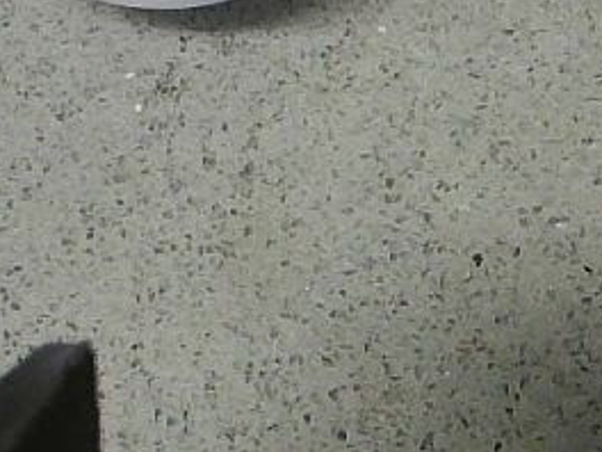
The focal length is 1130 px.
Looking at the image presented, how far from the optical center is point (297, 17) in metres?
0.337

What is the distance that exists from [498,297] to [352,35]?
0.089 m

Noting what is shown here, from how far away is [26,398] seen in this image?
104 millimetres

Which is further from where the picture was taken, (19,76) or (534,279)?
(19,76)

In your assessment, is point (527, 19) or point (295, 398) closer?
point (295, 398)

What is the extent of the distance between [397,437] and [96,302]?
90 mm

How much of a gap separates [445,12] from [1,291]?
150 millimetres

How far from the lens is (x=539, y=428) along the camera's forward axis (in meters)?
0.304

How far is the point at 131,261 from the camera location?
0.320m

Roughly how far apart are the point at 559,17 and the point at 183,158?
120 millimetres

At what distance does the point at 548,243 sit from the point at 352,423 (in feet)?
0.243

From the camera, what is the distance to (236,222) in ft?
1.055

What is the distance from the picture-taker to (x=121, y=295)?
0.318 meters

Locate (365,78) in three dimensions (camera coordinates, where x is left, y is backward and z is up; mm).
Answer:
(-19, -331, 43)

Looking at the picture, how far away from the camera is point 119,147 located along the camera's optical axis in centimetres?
32.9

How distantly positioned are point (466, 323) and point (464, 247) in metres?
0.021

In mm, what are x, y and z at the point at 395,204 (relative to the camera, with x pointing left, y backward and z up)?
(-27, -321, 6)

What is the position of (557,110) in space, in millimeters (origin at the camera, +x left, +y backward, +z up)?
(-75, -327, 34)

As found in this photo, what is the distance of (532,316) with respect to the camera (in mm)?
311

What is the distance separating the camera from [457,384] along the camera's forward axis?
1.008ft
